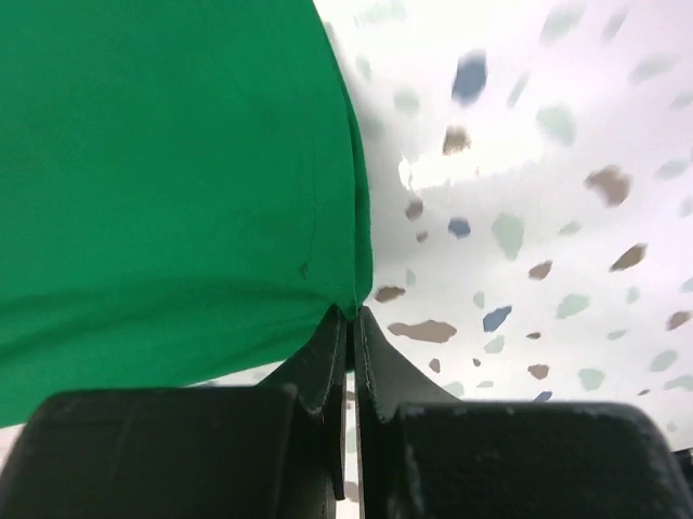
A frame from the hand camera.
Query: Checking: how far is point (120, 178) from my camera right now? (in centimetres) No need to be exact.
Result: That's 16 cm.
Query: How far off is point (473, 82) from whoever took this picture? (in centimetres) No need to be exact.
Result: I'd estimate 15 cm.
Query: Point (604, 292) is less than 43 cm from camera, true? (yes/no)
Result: Yes.
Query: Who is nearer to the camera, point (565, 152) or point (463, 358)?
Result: That would be point (565, 152).
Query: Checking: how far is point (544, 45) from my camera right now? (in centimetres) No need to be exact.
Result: Point (544, 45) sits about 15 cm away.
